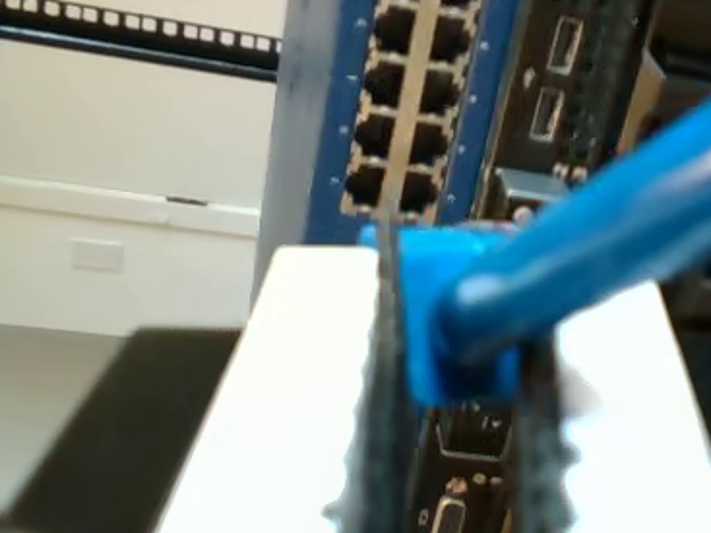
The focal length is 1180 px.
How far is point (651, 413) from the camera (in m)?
0.084
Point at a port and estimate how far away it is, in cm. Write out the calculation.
Pixel: (568, 31)
Opposite edges: (558, 72), (572, 18)
Apparent span = √((572 - 558)² + (72 - 18)²) = 56 px
Physical span ≈ 1.4 cm
Distance = focal length · physical span / apparent span = 1180 · 1.4 / 56 = 29.5 cm
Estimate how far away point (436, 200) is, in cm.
31.1
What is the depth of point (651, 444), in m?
0.080
